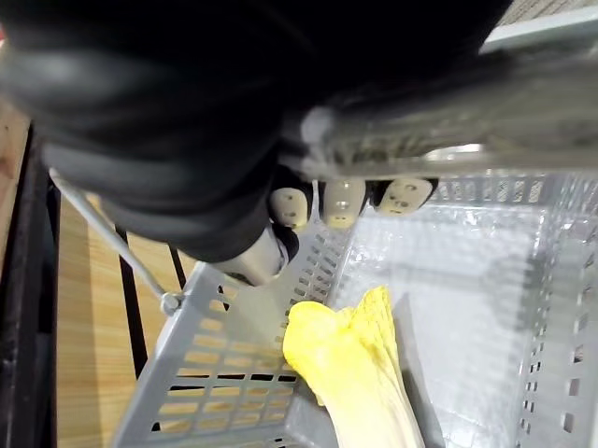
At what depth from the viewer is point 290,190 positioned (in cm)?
8.5

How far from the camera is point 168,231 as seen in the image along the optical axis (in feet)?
0.220

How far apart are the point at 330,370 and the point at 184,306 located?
133mm

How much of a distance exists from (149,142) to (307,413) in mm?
312

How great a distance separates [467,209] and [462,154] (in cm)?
29.7

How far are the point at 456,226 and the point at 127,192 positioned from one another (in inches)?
12.83

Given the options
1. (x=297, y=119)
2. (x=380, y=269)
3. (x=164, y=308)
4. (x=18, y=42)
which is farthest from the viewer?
(x=380, y=269)

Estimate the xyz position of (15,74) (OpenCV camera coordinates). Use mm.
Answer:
(-43, -25, 43)

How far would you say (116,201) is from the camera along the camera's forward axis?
60 mm

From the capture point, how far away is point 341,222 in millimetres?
104

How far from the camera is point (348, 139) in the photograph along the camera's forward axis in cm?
6.1

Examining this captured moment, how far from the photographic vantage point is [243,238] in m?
0.077

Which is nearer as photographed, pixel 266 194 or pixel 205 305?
pixel 266 194

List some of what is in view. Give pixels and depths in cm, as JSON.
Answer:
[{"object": "handle", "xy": [487, 122], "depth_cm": 4.9}]

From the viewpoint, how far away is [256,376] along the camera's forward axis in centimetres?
25.2

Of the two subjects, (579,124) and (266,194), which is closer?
(579,124)

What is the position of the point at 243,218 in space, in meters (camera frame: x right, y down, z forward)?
(-0.012, -0.004, 0.071)

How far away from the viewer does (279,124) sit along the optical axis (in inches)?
2.47
